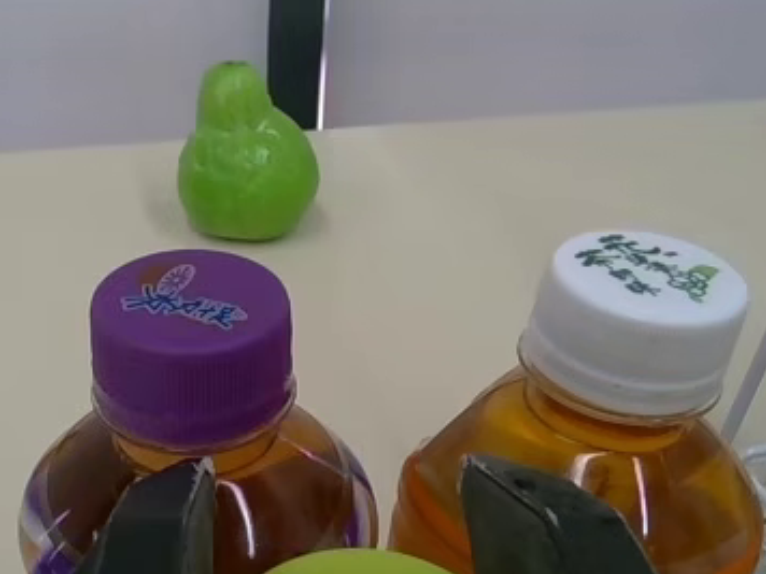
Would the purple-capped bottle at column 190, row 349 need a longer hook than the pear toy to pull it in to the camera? no
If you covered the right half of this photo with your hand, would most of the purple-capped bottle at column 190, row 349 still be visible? yes
